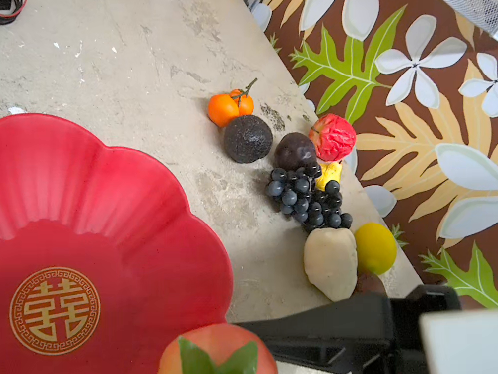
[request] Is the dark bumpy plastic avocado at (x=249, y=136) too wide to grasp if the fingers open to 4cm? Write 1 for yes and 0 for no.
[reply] 1
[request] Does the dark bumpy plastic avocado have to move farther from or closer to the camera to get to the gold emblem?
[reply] closer
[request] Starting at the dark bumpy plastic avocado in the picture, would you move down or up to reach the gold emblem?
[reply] down
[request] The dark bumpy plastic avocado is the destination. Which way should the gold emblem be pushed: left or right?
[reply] right
